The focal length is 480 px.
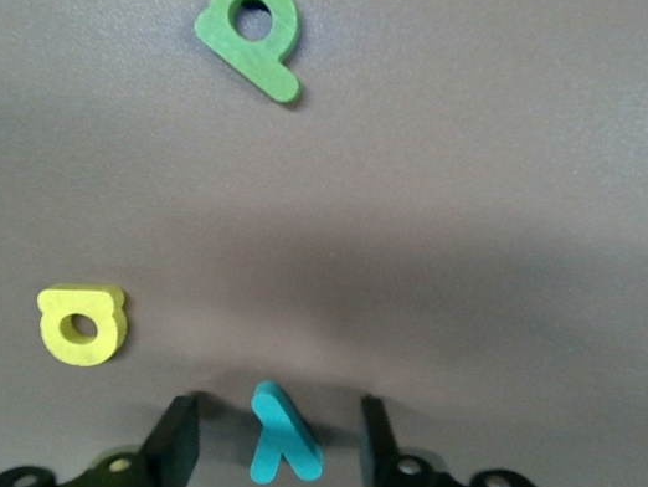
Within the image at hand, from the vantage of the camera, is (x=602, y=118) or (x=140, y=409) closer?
(x=602, y=118)

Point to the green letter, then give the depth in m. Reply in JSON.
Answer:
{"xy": [252, 31], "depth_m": 0.134}

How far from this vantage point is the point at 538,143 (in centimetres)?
13.8

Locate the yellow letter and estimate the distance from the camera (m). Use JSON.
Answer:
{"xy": [83, 324], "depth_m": 0.150}

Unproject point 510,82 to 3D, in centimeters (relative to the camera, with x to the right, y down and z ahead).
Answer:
(5.2, -4.5, 13.5)

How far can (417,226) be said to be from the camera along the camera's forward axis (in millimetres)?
144

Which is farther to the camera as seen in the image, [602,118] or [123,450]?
[123,450]

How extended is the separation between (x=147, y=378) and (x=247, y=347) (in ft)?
0.117

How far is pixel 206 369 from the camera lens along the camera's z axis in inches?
6.08

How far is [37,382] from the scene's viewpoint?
0.514 feet

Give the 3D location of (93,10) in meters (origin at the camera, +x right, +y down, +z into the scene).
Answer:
(-0.065, -0.065, 0.133)

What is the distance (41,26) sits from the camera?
13.4cm

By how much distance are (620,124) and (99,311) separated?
161 millimetres

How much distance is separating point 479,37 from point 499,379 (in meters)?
0.103

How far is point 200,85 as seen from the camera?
137mm

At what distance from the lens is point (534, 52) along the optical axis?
13.3 centimetres

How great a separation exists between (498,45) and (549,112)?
24mm

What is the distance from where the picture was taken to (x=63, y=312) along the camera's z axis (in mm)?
144
